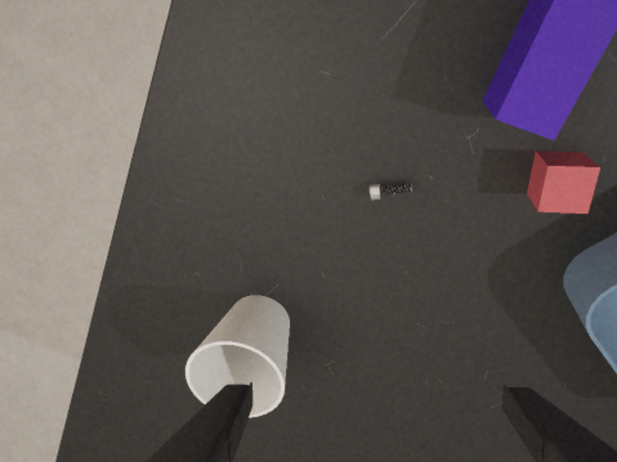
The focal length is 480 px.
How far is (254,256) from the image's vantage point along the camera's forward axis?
0.435m

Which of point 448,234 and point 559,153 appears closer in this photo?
point 559,153

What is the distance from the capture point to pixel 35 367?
1.848 meters

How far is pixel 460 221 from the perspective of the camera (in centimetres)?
38.8

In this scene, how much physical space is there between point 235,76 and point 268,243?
0.141 metres

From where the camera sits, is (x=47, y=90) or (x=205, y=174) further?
(x=47, y=90)

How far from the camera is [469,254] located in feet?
1.309

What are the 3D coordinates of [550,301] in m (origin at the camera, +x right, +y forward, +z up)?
(0.212, 0.406, -0.062)

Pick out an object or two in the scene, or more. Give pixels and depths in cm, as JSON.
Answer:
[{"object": "cup", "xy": [240, 364], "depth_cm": 45.0}, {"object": "bolt", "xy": [389, 189], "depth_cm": 37.7}, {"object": "block", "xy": [553, 54], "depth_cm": 27.5}, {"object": "cube", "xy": [562, 182], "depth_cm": 32.6}]

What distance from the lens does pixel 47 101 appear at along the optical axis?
1363 millimetres

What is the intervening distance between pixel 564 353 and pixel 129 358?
0.436m

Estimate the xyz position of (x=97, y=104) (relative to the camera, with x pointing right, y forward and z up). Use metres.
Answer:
(-0.561, 1.343, 0.335)

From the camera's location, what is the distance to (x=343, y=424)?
1.677ft

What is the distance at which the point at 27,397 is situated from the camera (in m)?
1.932

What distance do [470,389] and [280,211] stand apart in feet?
0.849

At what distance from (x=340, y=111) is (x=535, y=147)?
14.8cm

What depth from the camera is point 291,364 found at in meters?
0.485
